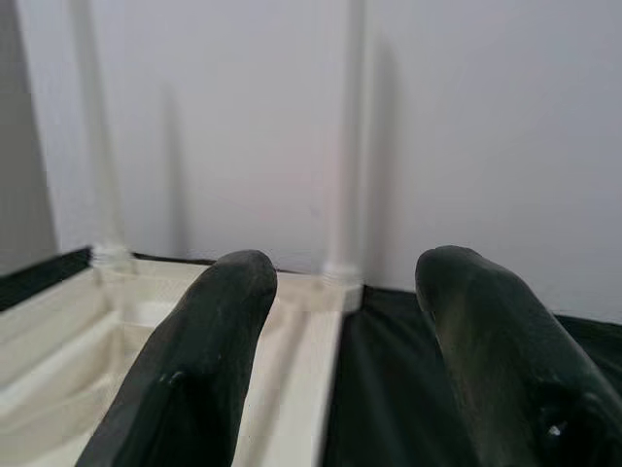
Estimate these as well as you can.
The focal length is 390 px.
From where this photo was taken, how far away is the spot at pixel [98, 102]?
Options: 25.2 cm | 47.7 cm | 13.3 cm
47.7 cm
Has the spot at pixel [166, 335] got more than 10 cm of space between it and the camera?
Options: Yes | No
No
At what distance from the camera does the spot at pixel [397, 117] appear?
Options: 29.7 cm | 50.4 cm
50.4 cm
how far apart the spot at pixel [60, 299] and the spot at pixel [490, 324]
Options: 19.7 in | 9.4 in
19.7 in
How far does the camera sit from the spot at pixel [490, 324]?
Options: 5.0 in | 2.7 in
2.7 in
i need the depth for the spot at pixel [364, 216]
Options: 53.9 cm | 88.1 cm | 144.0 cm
53.9 cm
